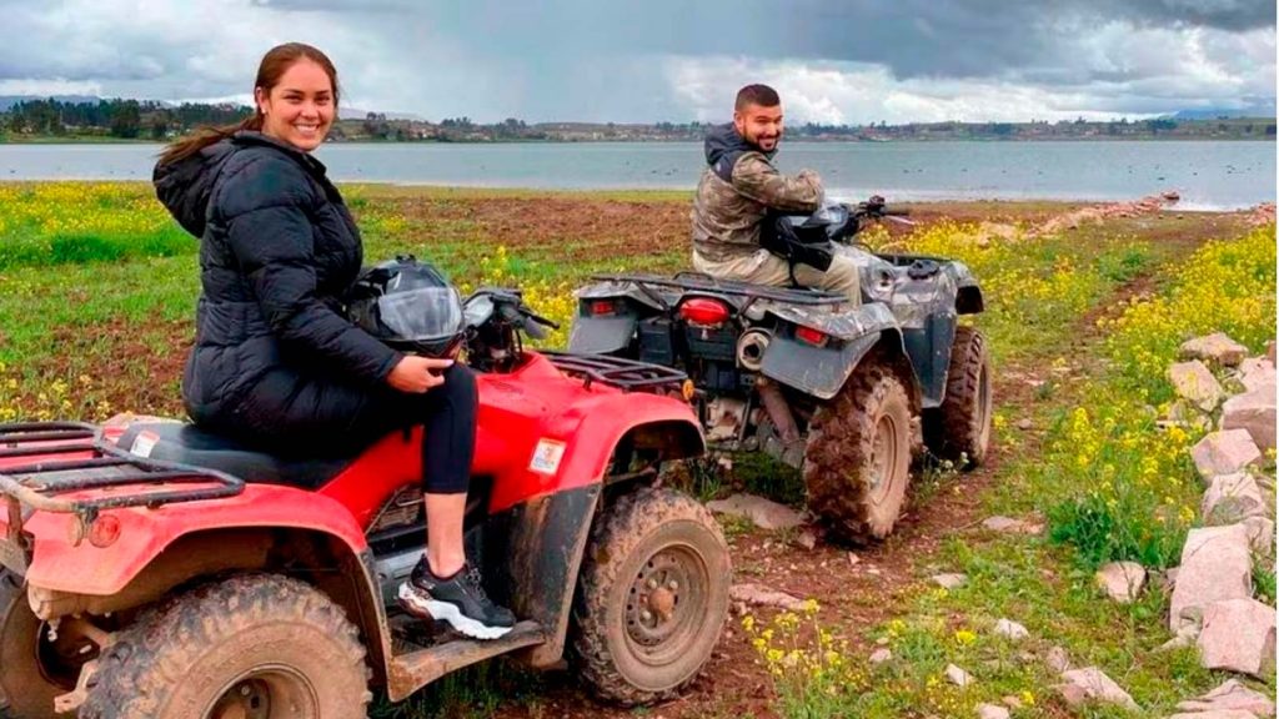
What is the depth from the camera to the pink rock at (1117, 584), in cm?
546.9
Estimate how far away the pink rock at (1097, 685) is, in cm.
439.8
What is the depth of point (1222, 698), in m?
4.246
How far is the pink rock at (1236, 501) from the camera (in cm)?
605.1
